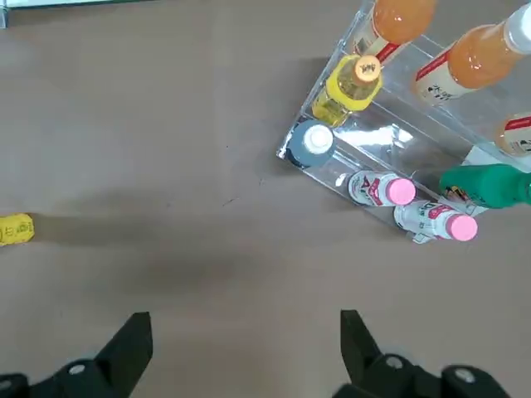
wrist-cam fingertip alignment to the paler yellow bottle near [353, 84] (cm): right 10.6, then up 16.1
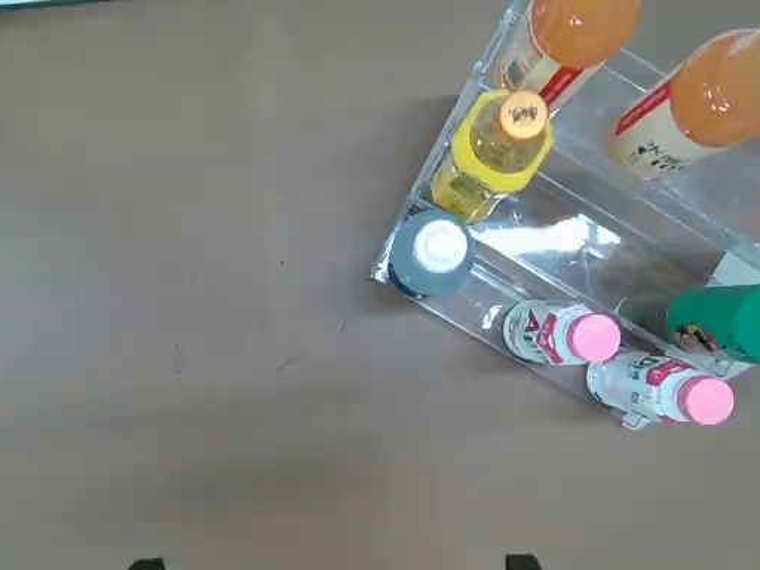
wrist-cam fingertip alignment to the orange bottle near [742, 80] (cm): right 20.4, then up 18.4
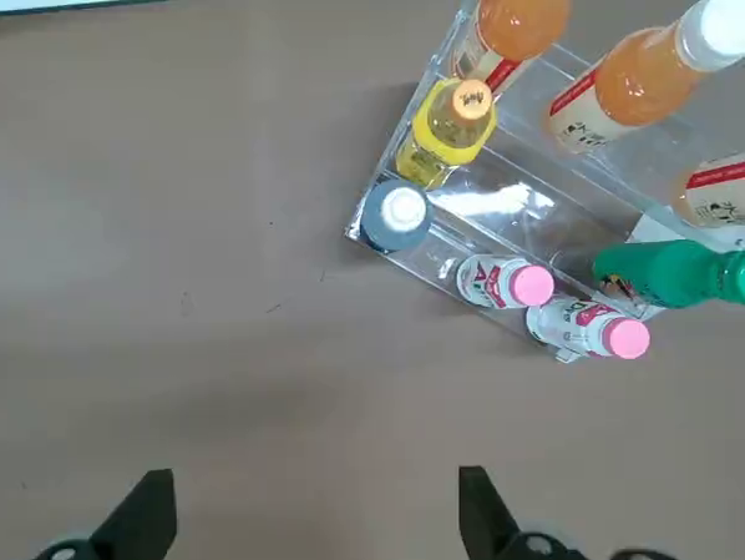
wrist-cam fingertip alignment to the orange bottle near [652, 71] (cm): right 20.2, then up 18.2
